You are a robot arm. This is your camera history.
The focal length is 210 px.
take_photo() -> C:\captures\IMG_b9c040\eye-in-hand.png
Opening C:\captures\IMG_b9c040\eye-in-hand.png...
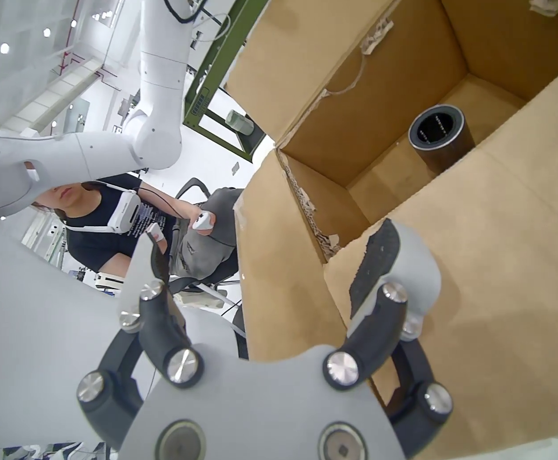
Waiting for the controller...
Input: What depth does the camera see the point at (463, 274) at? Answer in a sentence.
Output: It's 0.102 meters away.
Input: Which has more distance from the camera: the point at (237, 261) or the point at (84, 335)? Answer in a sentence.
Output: My answer is the point at (237, 261).
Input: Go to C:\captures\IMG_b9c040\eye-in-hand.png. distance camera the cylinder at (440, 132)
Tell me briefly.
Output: Approximately 0.225 meters.
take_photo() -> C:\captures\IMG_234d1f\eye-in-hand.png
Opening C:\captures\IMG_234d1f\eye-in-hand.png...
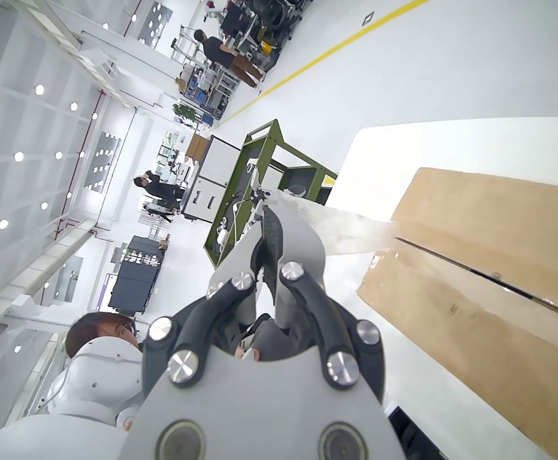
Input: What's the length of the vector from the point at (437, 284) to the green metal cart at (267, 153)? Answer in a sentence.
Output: The distance is about 0.810 meters.
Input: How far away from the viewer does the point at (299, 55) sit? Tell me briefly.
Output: Around 2.952 meters.
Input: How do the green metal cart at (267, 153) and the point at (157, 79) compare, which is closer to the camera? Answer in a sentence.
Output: The green metal cart at (267, 153) is the nearer one.
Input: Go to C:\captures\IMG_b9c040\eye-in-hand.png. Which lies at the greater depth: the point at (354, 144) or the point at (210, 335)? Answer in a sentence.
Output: I'd go with the point at (210, 335).
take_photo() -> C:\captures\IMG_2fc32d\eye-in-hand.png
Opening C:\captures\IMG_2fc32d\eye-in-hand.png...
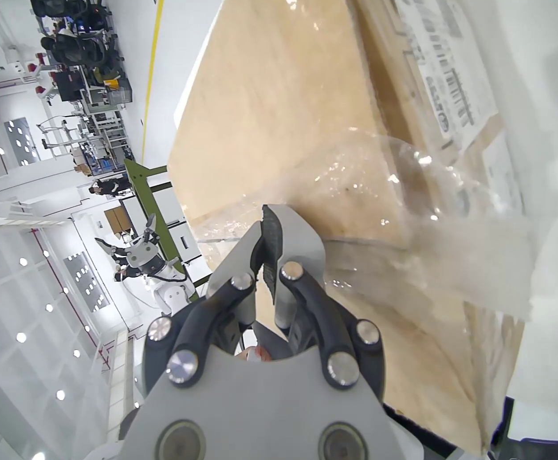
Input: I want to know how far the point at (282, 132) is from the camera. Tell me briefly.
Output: About 0.098 meters.
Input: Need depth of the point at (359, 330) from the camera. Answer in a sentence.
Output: I'd say 0.071 meters.
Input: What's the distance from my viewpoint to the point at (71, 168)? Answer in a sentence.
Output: The depth is 4.562 meters.
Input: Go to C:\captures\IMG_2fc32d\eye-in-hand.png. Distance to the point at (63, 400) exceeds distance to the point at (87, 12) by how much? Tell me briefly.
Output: Looks like 1.100 meters.
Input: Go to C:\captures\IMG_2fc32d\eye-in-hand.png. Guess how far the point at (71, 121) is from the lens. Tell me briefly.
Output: Around 4.180 meters.
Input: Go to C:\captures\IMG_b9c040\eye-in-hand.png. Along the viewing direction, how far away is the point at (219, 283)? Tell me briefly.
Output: Somewhere near 1.052 meters.
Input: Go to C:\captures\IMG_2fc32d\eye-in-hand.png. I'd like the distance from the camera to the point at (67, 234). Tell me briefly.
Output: Approximately 5.162 meters.
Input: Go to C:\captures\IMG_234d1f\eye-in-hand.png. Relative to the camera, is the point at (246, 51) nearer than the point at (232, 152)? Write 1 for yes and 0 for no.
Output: 0
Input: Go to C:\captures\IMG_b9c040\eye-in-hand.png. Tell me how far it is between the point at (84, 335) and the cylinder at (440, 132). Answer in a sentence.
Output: My estimate is 0.503 meters.
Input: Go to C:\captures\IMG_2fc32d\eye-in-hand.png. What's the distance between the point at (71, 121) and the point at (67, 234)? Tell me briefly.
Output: Looks like 2.942 meters.
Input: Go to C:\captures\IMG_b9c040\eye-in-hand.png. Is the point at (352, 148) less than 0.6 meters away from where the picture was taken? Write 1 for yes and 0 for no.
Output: 1
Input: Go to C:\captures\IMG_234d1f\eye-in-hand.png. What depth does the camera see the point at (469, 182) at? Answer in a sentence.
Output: The camera is 0.276 meters from the point at (469, 182).
